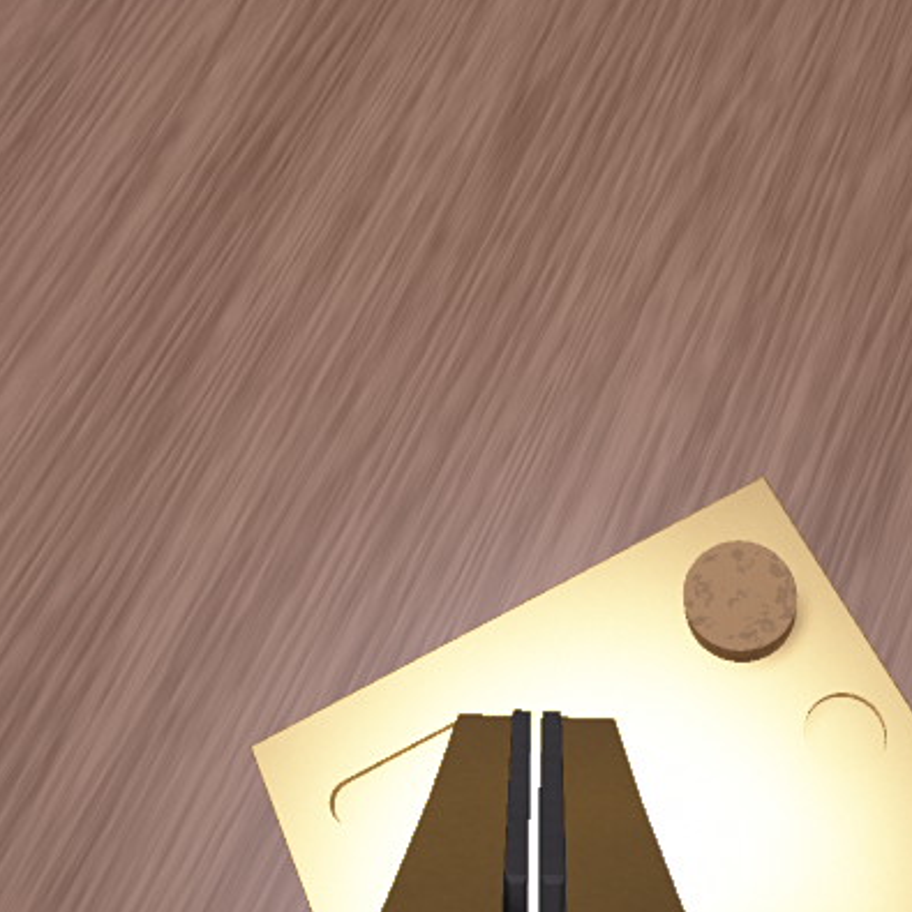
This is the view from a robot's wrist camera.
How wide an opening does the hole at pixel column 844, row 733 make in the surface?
0.6 in
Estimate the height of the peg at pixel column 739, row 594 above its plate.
0.4 in
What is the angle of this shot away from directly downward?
26 degrees
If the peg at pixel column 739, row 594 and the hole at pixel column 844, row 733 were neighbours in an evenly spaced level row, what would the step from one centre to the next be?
1.2 in
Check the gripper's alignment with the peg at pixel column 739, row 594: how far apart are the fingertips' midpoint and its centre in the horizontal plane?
2.1 in
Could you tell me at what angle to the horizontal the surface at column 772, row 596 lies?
0 degrees
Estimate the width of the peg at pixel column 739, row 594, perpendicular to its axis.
0.8 in
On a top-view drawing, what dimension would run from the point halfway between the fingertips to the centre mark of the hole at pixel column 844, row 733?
1.9 in
